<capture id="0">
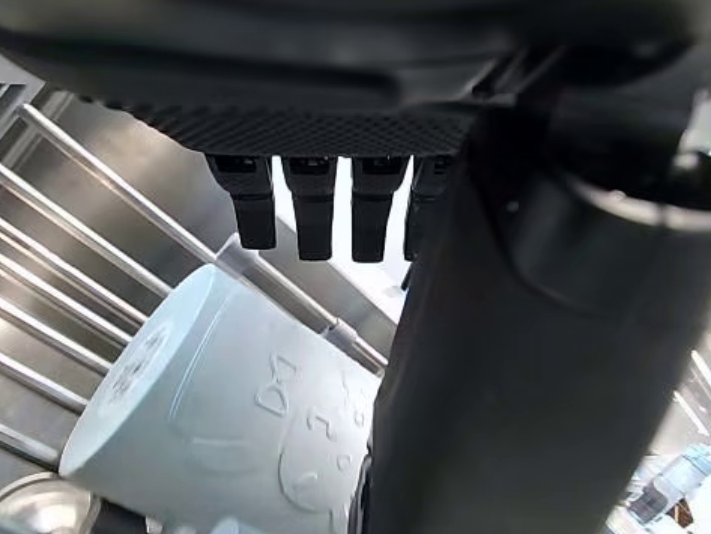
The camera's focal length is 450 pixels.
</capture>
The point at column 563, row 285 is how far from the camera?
About 5.0 centimetres
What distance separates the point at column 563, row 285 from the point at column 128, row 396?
About 11.2 centimetres
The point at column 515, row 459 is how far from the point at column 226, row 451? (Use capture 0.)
About 8.8 centimetres
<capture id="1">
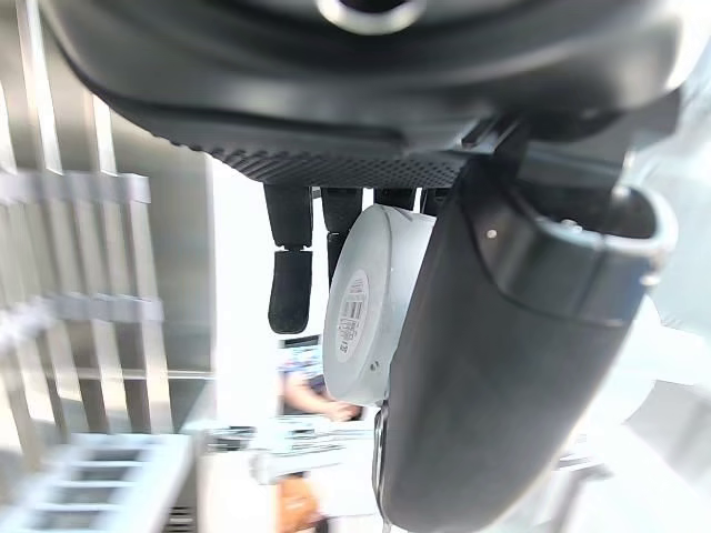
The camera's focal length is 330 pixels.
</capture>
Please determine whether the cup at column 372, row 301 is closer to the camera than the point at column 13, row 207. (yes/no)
Yes
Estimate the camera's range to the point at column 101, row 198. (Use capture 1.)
About 22.1 centimetres
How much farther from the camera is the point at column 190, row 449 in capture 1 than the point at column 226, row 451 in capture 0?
23.9 centimetres
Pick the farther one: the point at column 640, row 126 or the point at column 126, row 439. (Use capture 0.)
The point at column 126, row 439
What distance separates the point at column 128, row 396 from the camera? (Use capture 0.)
About 11.8 centimetres
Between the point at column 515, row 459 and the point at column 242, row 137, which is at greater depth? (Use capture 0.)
The point at column 242, row 137
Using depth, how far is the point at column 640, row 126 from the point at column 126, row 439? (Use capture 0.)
About 12.0 centimetres
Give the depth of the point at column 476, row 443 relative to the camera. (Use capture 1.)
About 6.2 centimetres
